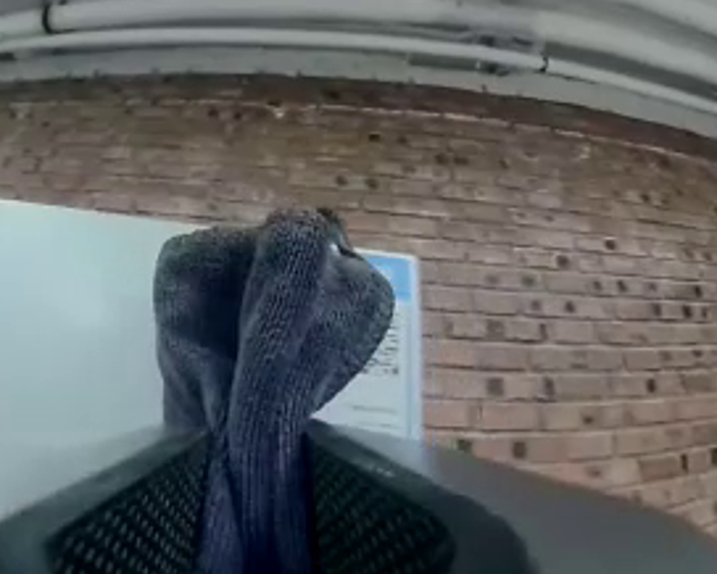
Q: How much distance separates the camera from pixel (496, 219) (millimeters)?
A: 969 mm
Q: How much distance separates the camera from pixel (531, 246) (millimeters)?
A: 949 mm
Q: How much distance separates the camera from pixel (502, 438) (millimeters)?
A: 746 mm
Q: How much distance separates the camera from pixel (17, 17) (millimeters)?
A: 773 mm
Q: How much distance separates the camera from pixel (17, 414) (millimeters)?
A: 109 mm
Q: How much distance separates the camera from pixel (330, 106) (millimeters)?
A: 1084 mm
